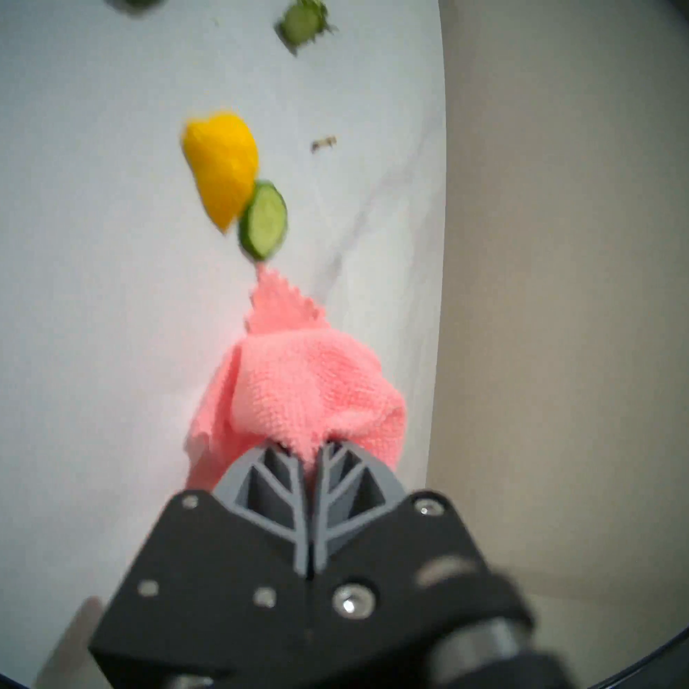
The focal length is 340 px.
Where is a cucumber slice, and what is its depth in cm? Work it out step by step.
Location: (264, 220)
Endpoints: (250, 256), (278, 191)
Apparent span = sqrt((278 - 250)**2 + (256 - 191)**2) = 71 px
Actual span ~ 3.0 cm
Depth = focal length * actual span / apparent span = 340 * 3.0 / 71 = 14.4 cm
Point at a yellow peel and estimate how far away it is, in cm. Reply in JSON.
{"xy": [223, 166], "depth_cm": 10.6}
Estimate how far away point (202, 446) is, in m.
0.122
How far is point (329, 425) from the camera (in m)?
0.112
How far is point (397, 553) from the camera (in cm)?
5.7
